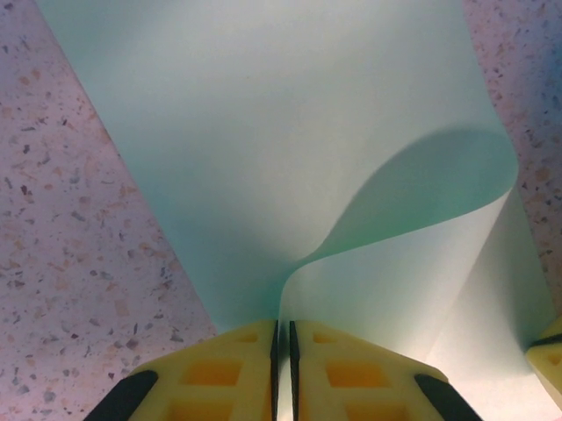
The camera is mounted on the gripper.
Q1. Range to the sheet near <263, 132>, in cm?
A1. 8.9 cm from the camera.

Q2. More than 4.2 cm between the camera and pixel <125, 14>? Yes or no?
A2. Yes.

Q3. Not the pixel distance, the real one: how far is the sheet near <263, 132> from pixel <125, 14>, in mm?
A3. They're about 44 mm apart.

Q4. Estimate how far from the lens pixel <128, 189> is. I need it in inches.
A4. Close to 3.5 in.

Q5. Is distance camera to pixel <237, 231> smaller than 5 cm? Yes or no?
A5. No.

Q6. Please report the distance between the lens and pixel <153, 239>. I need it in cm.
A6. Roughly 9.2 cm from the viewpoint.

